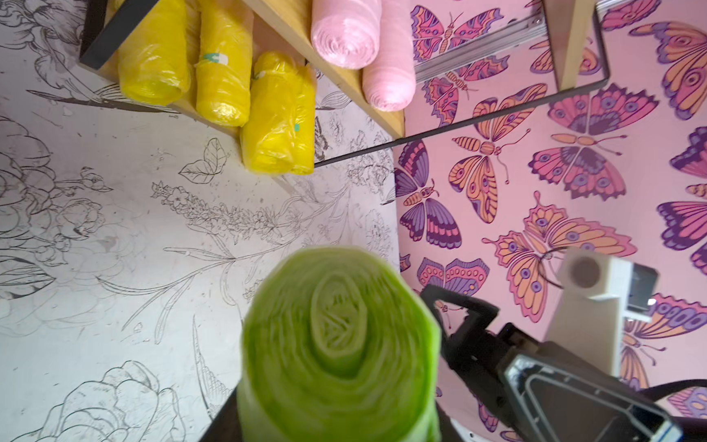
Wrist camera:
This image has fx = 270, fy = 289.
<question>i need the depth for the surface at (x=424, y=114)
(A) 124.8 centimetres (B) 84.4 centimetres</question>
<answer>(B)</answer>
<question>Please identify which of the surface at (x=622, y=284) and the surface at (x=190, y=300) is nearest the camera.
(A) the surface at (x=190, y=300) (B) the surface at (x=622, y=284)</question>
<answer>(B)</answer>
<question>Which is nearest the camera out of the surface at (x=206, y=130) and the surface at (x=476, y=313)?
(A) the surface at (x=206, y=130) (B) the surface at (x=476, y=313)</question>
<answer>(B)</answer>
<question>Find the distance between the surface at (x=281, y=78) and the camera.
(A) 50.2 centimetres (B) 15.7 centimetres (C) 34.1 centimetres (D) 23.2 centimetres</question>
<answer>(C)</answer>
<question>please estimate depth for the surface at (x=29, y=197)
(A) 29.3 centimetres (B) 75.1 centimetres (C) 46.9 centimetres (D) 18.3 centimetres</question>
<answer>(D)</answer>
